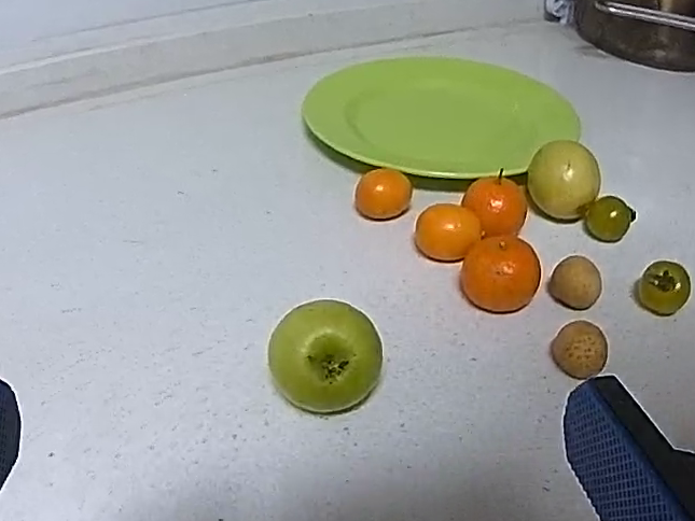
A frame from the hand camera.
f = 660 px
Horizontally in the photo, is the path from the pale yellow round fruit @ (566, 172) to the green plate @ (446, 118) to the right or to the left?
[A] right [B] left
[B] left
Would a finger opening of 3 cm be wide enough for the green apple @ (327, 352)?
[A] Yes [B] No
[B] No
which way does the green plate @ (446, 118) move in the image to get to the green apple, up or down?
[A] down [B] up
[A] down
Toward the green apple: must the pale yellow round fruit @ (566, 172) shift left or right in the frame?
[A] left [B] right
[A] left
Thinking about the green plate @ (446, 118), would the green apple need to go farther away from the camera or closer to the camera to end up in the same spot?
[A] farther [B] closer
[A] farther
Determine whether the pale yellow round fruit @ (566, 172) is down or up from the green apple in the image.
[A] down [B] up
[B] up
